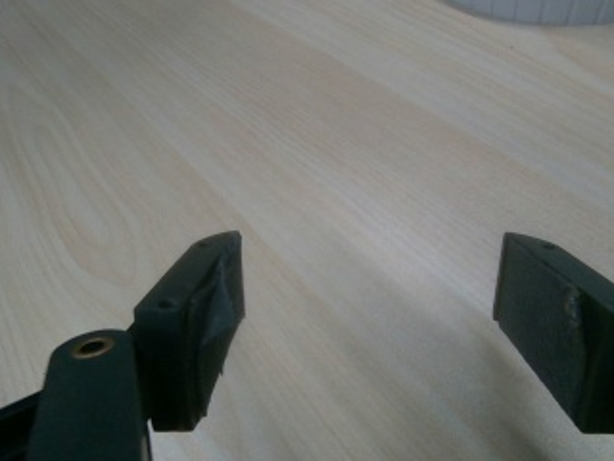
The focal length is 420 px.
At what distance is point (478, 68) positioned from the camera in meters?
0.165

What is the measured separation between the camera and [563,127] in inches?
5.60

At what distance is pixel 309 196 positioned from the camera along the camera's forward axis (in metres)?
0.158

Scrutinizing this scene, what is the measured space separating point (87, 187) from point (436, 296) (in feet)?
0.529

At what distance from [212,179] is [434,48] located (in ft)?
0.363

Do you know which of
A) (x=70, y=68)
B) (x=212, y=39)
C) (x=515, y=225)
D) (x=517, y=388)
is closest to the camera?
(x=517, y=388)

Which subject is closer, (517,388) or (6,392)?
(517,388)

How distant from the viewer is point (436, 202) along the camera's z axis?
14.2 centimetres

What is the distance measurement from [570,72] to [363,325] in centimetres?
12.4

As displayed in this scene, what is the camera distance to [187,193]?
17.7 centimetres

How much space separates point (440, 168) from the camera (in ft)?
0.488

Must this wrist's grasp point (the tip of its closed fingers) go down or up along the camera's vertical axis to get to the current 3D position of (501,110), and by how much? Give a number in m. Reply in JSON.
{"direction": "up", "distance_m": 0.052}

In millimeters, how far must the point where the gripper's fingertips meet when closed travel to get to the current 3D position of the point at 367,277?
27

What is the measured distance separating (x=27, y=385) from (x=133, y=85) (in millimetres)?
150

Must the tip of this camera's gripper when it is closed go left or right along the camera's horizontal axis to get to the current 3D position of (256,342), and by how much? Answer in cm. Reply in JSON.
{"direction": "left", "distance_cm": 3.2}

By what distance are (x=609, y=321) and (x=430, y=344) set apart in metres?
0.063

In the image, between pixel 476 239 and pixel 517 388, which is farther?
pixel 476 239

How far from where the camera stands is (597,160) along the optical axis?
0.133 meters

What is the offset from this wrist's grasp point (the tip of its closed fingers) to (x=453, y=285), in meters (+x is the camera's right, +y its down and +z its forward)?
(0.030, 0.011, 0.016)

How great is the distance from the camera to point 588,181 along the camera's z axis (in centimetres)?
13.1

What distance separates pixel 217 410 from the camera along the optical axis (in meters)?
0.130

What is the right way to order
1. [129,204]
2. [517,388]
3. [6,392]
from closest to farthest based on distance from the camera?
[517,388] → [6,392] → [129,204]

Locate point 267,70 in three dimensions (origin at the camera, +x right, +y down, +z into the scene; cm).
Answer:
(-1.8, -7.7, 20.0)

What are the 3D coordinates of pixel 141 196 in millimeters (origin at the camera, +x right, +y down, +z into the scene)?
(-71, -14, 183)

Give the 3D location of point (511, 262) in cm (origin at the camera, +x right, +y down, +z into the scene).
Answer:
(4.5, 0.7, 8.9)

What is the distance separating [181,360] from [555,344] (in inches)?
2.63

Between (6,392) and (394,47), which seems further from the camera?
(394,47)
